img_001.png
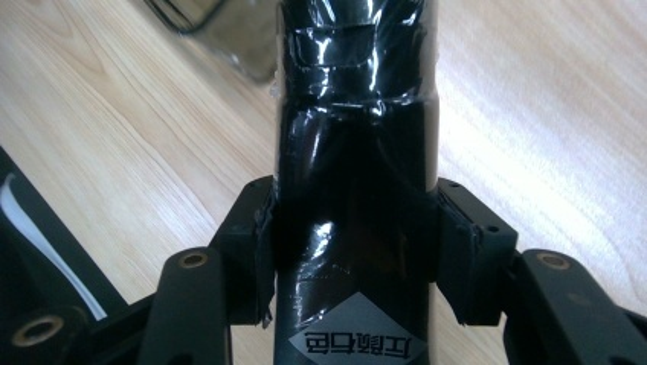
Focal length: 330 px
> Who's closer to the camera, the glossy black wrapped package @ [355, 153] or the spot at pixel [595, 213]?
The glossy black wrapped package @ [355, 153]
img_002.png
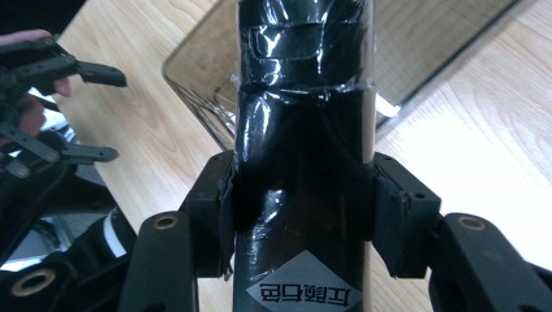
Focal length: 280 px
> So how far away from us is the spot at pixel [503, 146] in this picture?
0.212 metres
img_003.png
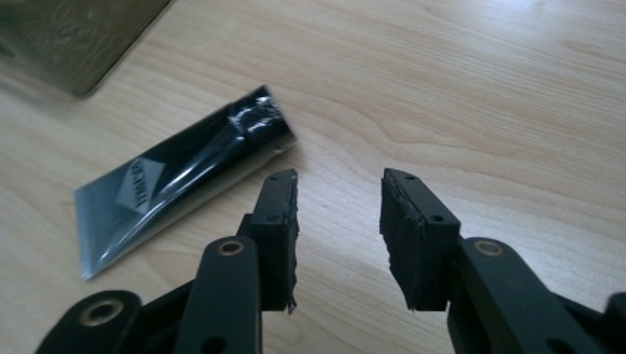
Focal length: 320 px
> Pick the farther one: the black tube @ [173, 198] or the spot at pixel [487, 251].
The black tube @ [173, 198]
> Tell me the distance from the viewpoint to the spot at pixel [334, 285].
0.167 metres
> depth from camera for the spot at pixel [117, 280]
0.183 metres
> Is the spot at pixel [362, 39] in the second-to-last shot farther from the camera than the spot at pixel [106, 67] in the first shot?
No
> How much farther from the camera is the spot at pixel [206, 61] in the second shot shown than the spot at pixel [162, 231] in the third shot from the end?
0.041 metres
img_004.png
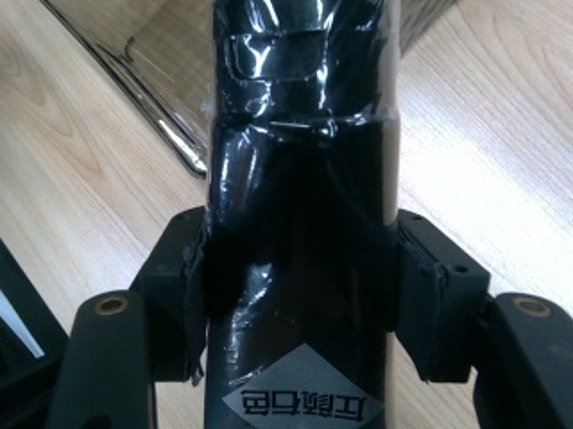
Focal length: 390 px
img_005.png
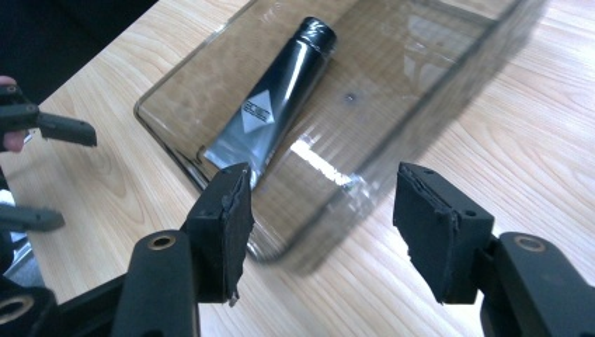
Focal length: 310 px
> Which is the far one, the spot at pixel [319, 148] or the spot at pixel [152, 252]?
The spot at pixel [319, 148]
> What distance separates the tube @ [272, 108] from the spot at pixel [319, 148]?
0.048 metres
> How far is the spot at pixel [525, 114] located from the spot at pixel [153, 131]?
0.266 metres
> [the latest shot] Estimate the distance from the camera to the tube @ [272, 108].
0.243 metres
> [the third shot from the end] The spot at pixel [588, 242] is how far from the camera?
0.159 metres
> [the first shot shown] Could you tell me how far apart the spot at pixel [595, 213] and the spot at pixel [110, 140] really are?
0.292 metres
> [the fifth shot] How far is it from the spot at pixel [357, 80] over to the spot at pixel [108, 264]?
0.264 metres
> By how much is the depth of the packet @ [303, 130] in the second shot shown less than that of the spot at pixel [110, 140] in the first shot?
0.153 metres
